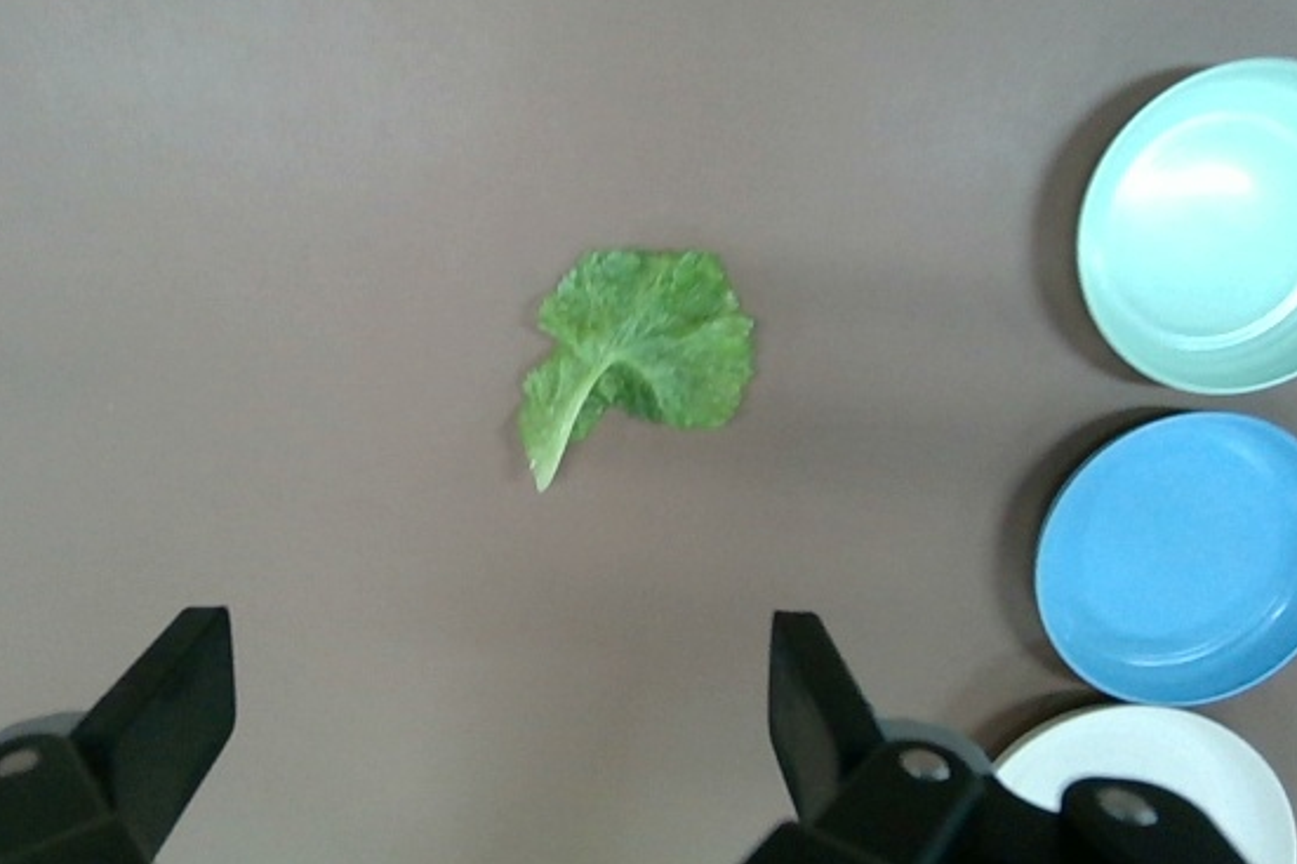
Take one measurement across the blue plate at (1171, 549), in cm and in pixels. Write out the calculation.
Physical size ≈ 19.5 cm
Edge pixels: (1169, 417), (1169, 705)
Apparent size = 705 − 417 = 288 px
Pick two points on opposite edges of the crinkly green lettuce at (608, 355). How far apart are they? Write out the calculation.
Physical size ≈ 14.0 cm
Edge pixels: (523, 387), (737, 308)
Apparent size = √((737 − 523)² + (387 − 308)²) = 228 px
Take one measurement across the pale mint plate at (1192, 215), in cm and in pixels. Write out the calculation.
Physical size ≈ 18.9 cm
Edge pixels: (1189, 78), (1189, 389)
Apparent size = 389 − 78 = 311 px
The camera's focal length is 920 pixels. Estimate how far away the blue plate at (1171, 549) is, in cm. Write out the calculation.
Depth = focal length × physical size / apparent size = 920 × 19.5 / 288 = 62.3 cm
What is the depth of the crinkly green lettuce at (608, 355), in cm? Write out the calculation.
Depth = focal length × physical size / apparent size = 920 × 14.0 / 228 = 56.5 cm
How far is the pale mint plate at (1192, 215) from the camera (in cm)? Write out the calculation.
Depth = focal length × physical size / apparent size = 920 × 18.9 / 311 = 55.9 cm
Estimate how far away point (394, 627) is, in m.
0.596
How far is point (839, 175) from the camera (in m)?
0.555
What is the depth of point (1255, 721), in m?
0.621
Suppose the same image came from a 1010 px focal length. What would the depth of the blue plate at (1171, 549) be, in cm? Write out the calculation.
Depth = focal length × physical size / apparent size = 1010 × 19.5 / 288 = 68.4 cm
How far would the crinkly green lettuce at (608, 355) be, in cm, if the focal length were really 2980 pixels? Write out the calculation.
Depth = focal length × physical size / apparent size = 2980 × 14.0 / 228 = 183.0 cm
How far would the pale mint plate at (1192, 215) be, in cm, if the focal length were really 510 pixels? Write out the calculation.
Depth = focal length × physical size / apparent size = 510 × 18.9 / 311 = 31.0 cm
